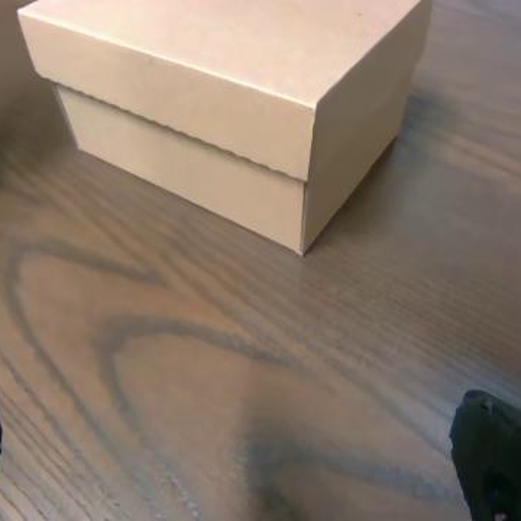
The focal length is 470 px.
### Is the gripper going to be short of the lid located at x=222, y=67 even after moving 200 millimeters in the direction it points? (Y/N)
N

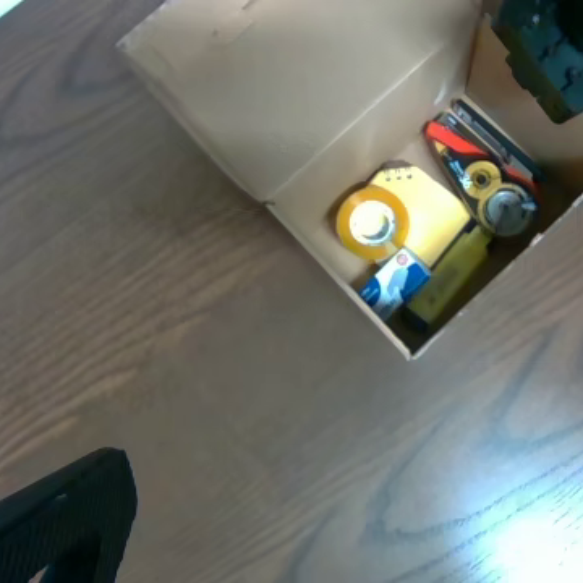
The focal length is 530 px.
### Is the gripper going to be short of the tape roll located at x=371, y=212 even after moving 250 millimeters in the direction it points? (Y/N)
Y

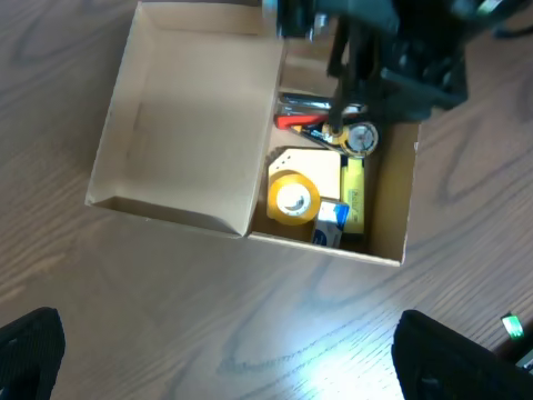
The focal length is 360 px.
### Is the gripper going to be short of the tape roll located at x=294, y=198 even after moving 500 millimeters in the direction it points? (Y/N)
N

